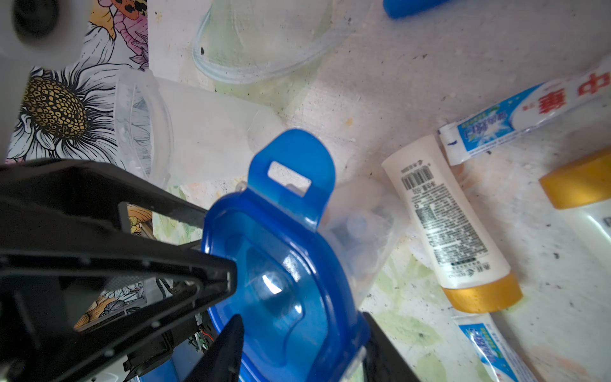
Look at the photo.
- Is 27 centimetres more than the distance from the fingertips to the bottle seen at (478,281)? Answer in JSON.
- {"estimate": true}
